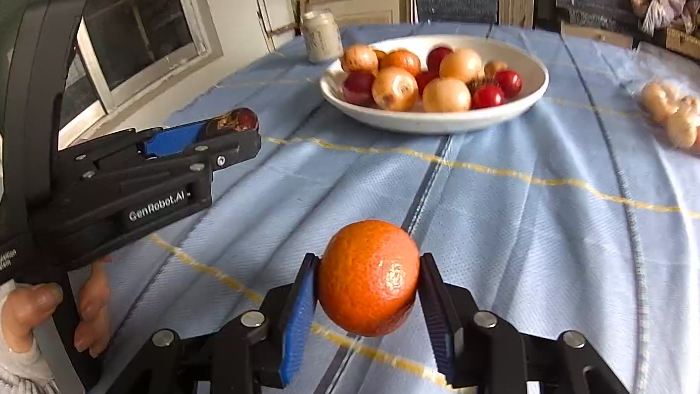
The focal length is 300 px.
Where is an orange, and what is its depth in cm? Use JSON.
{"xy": [367, 275], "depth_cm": 10.3}
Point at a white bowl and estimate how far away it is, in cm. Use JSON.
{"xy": [533, 72], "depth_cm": 29.3}
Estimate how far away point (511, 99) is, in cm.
28.7
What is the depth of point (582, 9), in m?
0.868
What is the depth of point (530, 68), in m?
0.302
